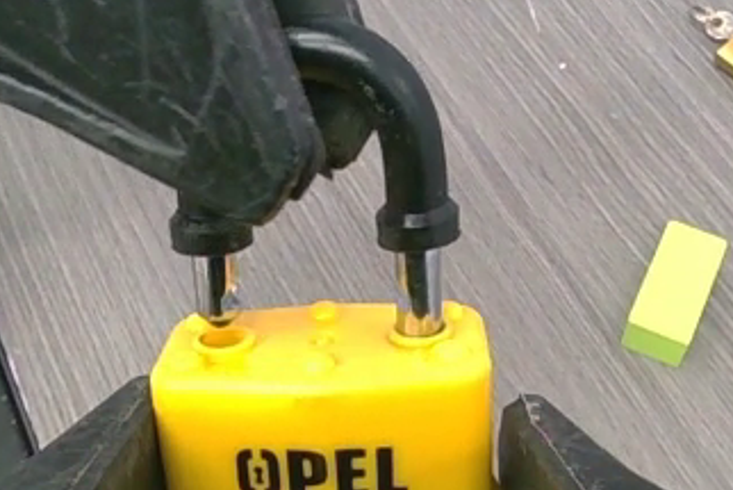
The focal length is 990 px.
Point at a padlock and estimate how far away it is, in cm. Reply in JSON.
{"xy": [322, 402], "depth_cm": 12.3}
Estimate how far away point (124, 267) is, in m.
0.44
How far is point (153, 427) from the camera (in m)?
0.13
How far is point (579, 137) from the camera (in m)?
0.45
